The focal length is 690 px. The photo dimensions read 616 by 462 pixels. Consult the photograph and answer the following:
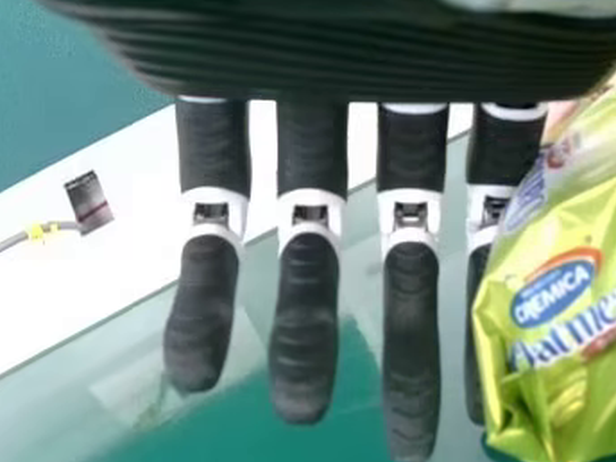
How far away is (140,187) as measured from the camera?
37.9cm

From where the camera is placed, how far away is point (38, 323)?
35.3 centimetres

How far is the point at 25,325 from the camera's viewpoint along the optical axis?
1.155 feet

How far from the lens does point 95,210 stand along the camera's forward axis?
37.1 cm

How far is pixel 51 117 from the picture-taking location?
411mm

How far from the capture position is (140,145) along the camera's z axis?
39.3cm

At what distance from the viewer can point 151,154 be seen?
0.39 m
